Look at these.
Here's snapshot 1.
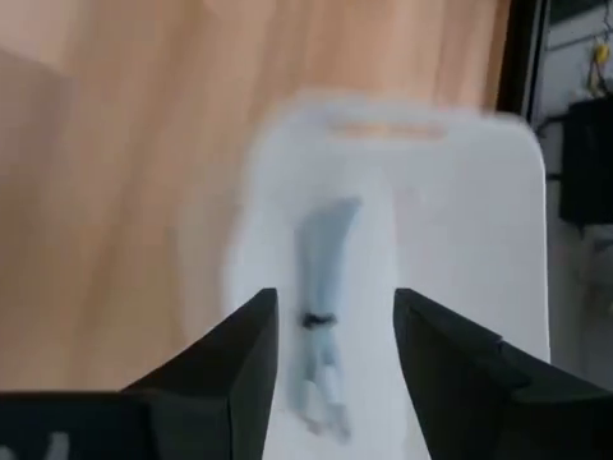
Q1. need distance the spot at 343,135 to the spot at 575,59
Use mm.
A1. Best guess: 2723 millimetres.

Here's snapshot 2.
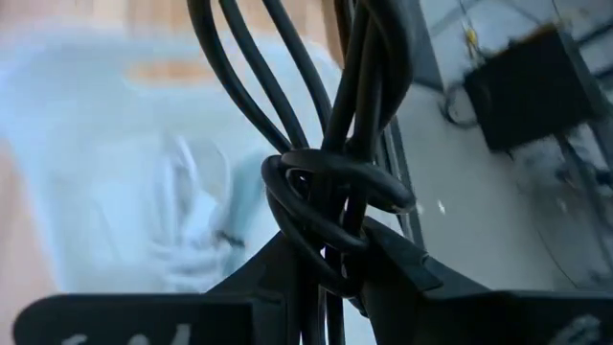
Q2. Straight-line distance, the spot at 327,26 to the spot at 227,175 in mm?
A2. Roughly 196 millimetres.

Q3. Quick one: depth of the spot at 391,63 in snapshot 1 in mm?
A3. Somewhere near 242 millimetres.

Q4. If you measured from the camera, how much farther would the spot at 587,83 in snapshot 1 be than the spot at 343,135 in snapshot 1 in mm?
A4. Close to 2158 millimetres.

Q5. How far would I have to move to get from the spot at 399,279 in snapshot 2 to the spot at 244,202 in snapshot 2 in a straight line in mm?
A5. Roughly 147 millimetres in a straight line.

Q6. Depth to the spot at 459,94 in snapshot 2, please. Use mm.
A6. Close to 2075 millimetres.

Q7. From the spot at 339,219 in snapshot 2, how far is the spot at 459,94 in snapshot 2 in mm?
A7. Around 2309 millimetres.

